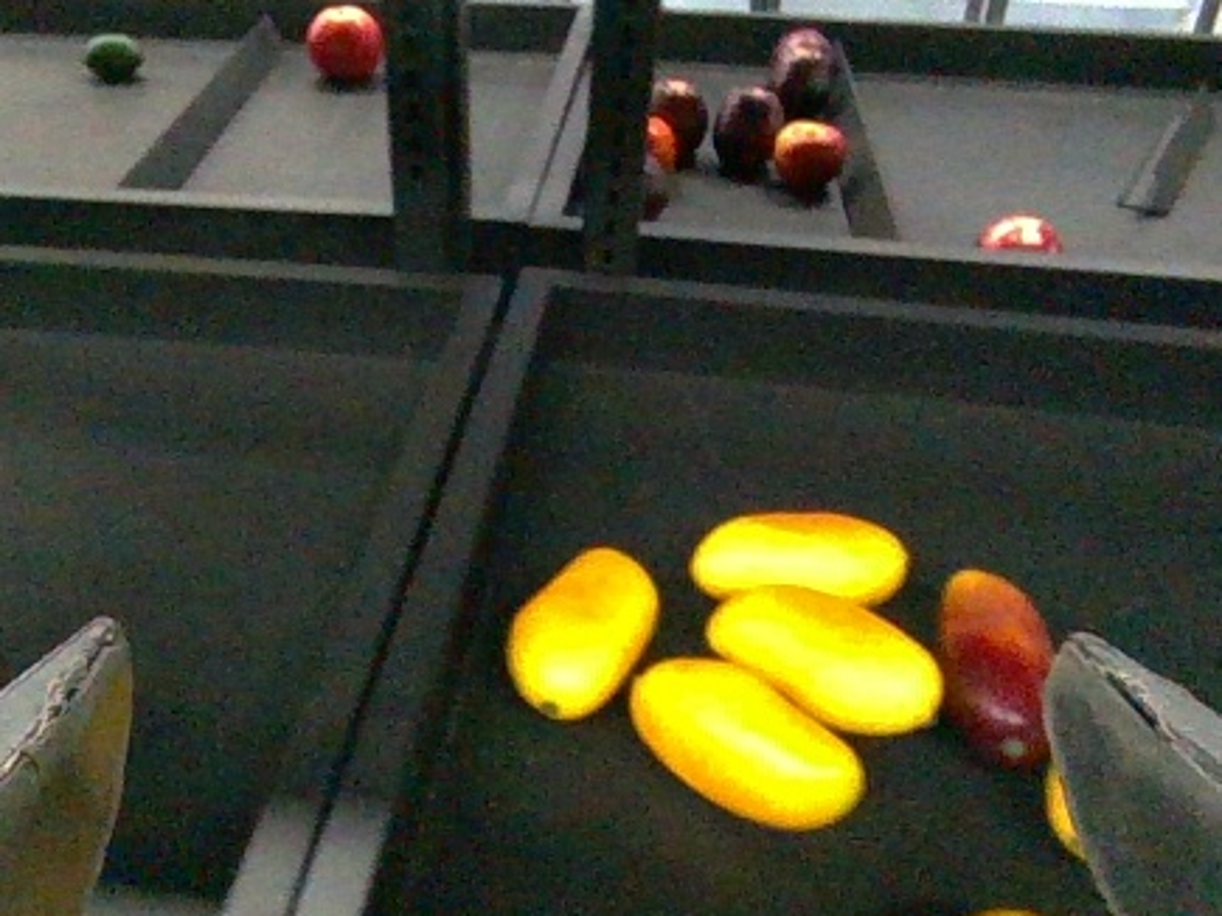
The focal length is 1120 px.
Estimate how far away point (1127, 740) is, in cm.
8.8
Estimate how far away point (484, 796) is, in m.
0.546
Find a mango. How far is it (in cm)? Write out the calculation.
Location: (743, 743)
Edges: (650, 669), (835, 820)
Size in pixels = √((835 − 650)² + (820 − 669)²) = 239 px
Actual size ≈ 10.9 cm
Distance from the camera = focal length × actual size / size in pixels = 1120 × 10.9 / 239 = 51.1 cm
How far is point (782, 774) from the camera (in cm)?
51.1
